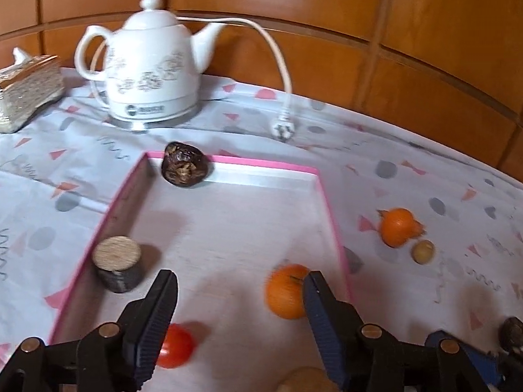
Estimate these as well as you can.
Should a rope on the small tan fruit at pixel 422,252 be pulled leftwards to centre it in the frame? yes
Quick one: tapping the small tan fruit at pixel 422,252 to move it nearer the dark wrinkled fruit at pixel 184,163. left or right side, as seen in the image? right
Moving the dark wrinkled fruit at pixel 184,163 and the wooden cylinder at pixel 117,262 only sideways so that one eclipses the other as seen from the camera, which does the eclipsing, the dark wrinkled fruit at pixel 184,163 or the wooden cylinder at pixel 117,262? the wooden cylinder
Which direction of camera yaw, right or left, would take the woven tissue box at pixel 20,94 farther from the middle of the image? right
